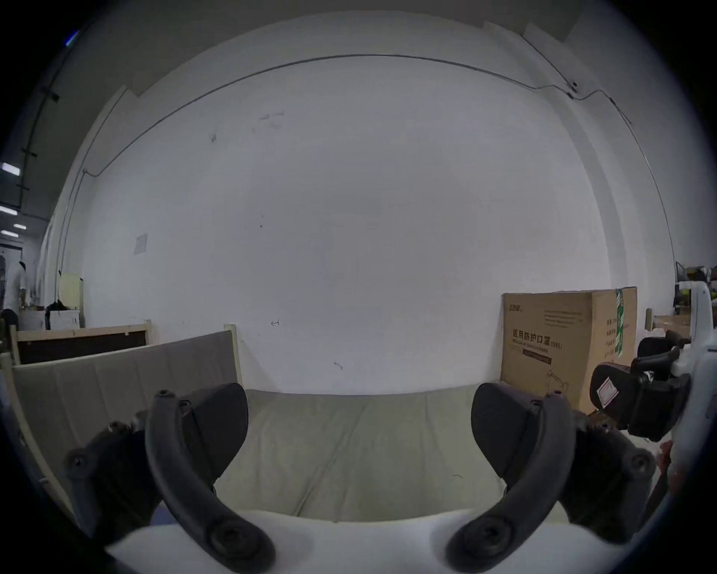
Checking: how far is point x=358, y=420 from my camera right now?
Maybe 29.8 in.
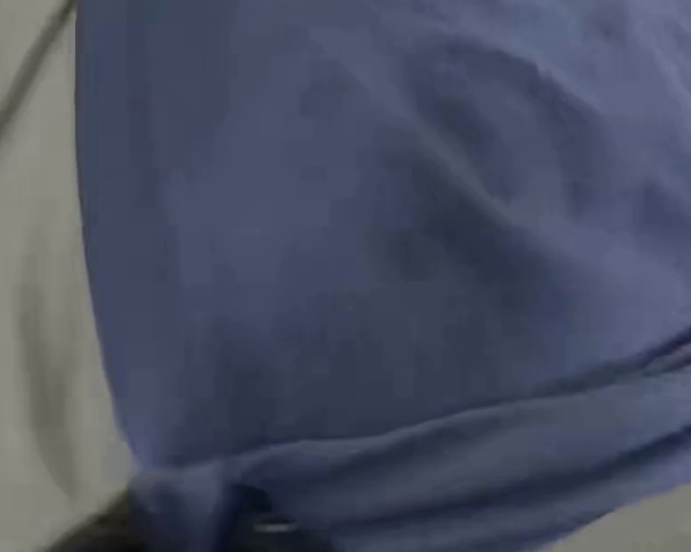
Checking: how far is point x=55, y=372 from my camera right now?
Maybe 4.1 in.
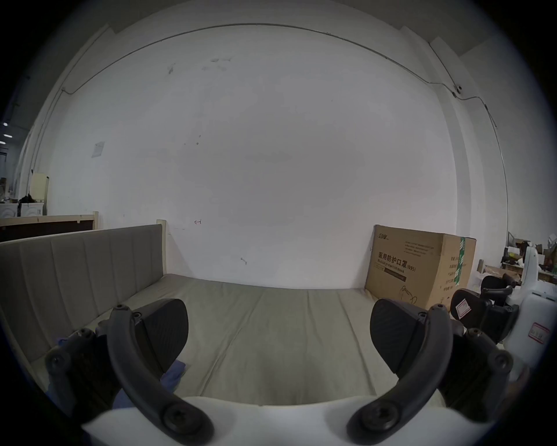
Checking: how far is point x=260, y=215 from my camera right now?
Maybe 40.8 in.
